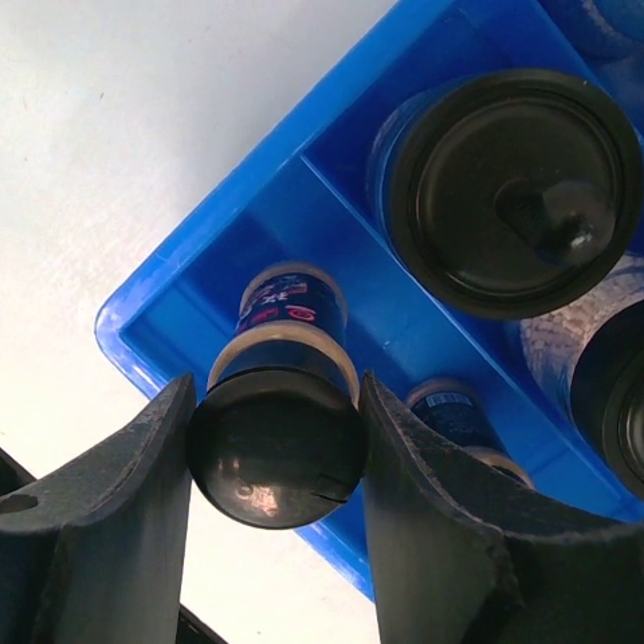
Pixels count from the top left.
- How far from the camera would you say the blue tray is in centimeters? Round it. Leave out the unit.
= 25
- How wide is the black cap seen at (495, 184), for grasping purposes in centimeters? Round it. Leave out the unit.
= 6
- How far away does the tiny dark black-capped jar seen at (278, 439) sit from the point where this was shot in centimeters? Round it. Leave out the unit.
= 12
